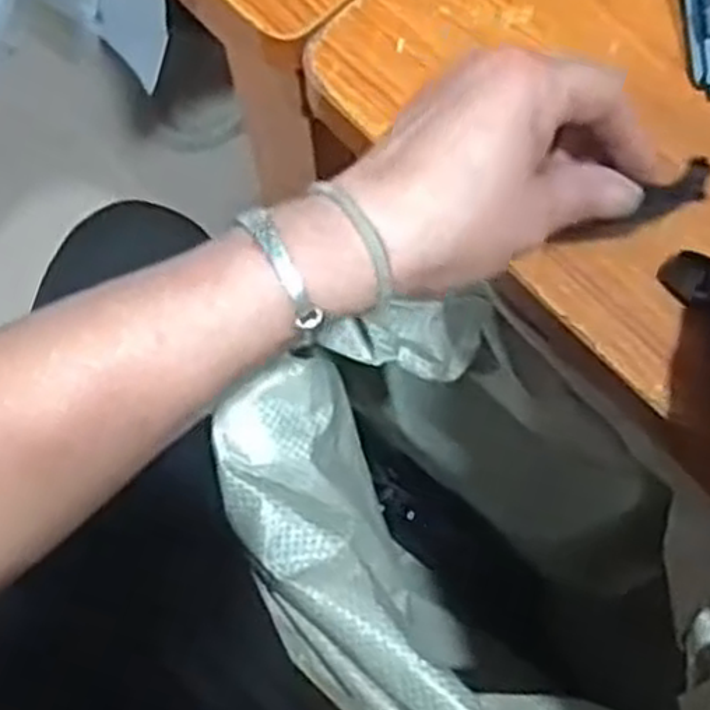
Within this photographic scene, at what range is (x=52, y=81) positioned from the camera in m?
1.043

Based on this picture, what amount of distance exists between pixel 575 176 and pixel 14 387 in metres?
0.213

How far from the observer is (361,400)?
77.1 centimetres

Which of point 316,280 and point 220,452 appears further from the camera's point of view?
point 220,452

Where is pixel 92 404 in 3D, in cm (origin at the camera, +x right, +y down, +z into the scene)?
(-8.1, 1.6, 29.9)

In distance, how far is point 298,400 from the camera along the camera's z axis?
524mm

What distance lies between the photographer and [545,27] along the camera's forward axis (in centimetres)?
44.0

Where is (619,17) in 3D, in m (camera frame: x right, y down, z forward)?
(0.119, -0.151, 0.440)

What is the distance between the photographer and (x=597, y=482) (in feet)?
1.963

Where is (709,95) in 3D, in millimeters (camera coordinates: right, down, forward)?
(156, -113, 429)

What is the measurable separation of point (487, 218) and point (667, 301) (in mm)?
118

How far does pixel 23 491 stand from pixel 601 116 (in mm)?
237

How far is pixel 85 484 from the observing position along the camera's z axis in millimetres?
311

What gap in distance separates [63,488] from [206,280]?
0.080 m

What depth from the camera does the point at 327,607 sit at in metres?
0.493

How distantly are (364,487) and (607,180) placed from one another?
0.278 meters

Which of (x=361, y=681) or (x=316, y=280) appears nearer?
(x=316, y=280)

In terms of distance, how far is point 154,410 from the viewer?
0.309m

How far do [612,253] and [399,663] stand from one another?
226 millimetres

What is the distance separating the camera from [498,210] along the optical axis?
331 mm
